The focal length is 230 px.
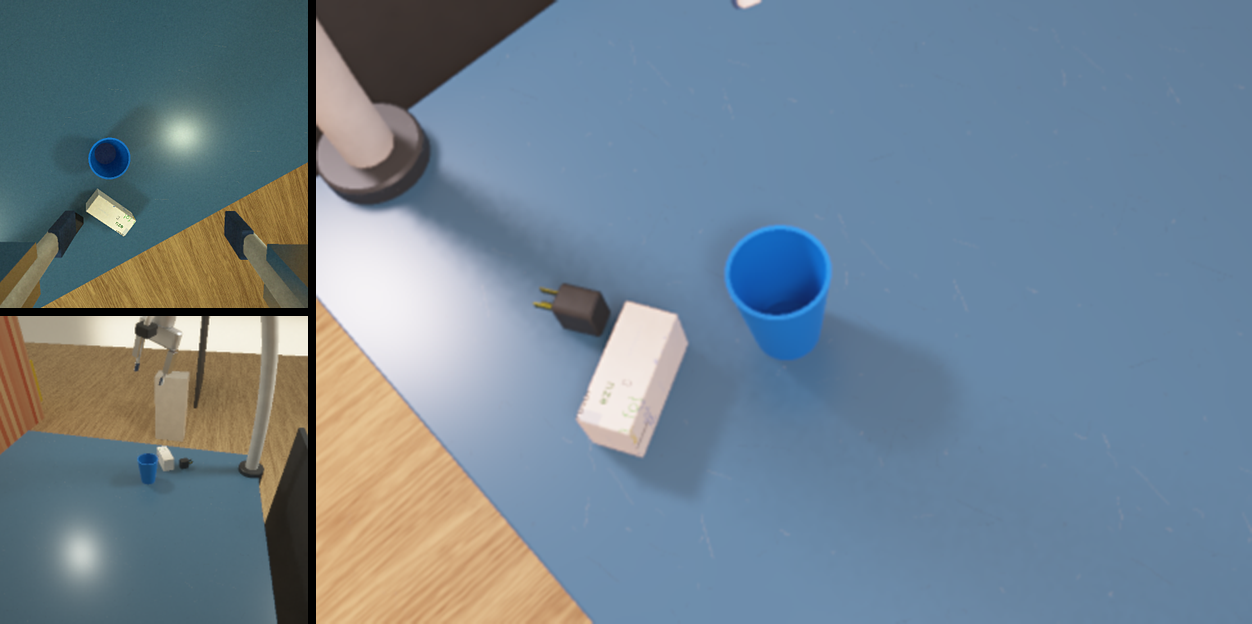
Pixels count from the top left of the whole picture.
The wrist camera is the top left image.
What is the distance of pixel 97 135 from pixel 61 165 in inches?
3.65

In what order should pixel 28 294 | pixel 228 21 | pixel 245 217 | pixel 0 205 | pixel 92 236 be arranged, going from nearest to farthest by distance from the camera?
pixel 28 294, pixel 0 205, pixel 92 236, pixel 228 21, pixel 245 217

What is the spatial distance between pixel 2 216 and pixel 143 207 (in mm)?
281

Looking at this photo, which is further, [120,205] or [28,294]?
[120,205]

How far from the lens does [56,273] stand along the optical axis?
1.557ft

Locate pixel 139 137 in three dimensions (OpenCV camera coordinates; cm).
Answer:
(-3.2, -3.5, 49.6)

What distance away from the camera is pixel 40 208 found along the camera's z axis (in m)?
0.453

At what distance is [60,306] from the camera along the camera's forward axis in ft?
3.758

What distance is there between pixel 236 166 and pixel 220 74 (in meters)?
0.216

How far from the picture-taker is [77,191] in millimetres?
470

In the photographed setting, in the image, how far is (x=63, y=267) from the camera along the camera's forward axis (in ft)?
1.566

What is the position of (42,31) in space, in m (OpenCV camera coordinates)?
(-0.207, -0.229, 0.423)

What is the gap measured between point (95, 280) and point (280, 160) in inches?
41.43

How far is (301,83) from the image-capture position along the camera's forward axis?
1.965 ft

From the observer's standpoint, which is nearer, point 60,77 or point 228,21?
point 60,77

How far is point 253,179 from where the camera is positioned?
588 mm

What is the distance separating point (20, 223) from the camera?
1.459 feet
